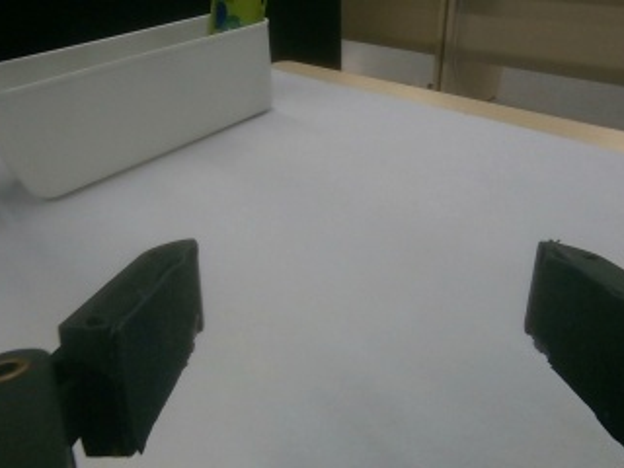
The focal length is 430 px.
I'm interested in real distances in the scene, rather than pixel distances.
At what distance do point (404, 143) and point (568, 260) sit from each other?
33.5 cm

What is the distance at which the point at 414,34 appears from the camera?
173.6 cm

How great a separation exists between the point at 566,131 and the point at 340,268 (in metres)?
0.31

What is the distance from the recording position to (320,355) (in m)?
0.22

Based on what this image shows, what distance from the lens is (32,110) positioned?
1.062 feet

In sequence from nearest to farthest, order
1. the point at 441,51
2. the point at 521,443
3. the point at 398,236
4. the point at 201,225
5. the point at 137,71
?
the point at 521,443 → the point at 398,236 → the point at 201,225 → the point at 137,71 → the point at 441,51

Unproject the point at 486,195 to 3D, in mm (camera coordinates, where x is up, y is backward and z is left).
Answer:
(29, -324, -135)

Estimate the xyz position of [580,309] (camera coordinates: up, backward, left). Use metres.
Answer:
(-0.015, -0.081, -0.052)

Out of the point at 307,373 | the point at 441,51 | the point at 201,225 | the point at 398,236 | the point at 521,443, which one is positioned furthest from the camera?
the point at 441,51

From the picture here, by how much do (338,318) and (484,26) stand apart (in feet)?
5.58

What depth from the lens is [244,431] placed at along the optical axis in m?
0.19

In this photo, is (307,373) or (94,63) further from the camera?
(94,63)

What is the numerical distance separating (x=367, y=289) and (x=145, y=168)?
25.7 centimetres

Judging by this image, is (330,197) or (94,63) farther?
(94,63)

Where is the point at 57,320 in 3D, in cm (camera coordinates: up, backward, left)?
(-5.1, -25.3, 15.0)

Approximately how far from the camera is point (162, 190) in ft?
1.21

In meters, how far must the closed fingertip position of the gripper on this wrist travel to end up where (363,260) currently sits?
0.17

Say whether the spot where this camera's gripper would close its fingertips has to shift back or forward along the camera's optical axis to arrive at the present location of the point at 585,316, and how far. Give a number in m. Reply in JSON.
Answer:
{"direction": "back", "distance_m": 0.033}

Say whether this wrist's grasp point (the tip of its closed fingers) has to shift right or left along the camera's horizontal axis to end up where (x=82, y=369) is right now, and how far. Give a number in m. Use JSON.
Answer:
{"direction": "left", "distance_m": 0.046}

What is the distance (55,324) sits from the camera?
251mm

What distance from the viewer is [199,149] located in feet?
1.40

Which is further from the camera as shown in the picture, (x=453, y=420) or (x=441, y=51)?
(x=441, y=51)

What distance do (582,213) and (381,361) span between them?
195 millimetres

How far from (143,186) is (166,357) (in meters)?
0.33

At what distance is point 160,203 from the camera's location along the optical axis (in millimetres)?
352

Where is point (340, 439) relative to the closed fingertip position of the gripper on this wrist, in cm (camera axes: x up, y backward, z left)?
(-8.4, -7.3, 0.0)

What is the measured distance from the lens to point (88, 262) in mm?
297
